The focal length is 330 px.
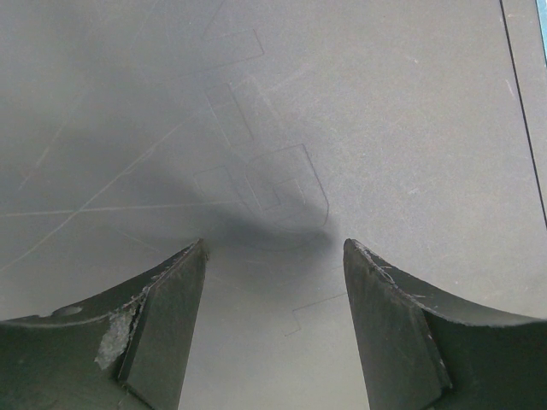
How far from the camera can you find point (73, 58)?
5.04 inches

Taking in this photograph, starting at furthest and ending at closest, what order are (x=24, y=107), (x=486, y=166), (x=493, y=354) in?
(x=486, y=166), (x=24, y=107), (x=493, y=354)

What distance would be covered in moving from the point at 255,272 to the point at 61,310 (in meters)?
0.10

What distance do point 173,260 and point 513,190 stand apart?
17.0cm

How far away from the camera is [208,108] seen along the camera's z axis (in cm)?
14.0

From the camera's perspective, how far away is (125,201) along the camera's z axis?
0.476 ft

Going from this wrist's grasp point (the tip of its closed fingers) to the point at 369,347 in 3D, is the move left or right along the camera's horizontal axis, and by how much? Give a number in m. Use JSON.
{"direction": "right", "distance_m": 0.032}

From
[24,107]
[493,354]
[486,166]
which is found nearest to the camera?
[493,354]

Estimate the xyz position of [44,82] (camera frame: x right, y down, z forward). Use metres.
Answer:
(-0.091, -0.049, 0.129)

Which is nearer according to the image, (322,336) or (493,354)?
(493,354)

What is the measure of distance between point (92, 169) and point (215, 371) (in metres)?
0.12

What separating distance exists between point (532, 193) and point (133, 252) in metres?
0.20

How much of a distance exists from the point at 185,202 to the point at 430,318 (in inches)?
4.40

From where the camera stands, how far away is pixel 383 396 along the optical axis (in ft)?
0.31

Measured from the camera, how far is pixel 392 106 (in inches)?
5.95

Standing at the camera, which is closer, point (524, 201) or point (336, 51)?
point (336, 51)

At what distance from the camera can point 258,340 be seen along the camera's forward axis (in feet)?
0.57

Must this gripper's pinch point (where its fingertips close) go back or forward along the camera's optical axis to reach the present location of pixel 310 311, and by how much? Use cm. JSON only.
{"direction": "forward", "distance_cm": 2.4}

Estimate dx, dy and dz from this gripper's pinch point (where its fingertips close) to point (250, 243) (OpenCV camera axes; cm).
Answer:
(-1.0, -0.1, 0.9)

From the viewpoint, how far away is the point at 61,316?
0.07m

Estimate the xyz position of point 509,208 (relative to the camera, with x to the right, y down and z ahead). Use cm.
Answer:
(12.2, 0.1, 17.3)

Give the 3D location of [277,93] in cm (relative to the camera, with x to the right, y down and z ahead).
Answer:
(0.0, -4.9, 14.3)

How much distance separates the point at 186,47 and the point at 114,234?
3.38 inches

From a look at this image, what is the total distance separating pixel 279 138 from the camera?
148 mm

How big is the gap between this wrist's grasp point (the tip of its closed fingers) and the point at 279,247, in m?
0.01

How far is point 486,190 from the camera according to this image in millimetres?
169

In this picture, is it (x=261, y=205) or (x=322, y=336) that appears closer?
(x=261, y=205)
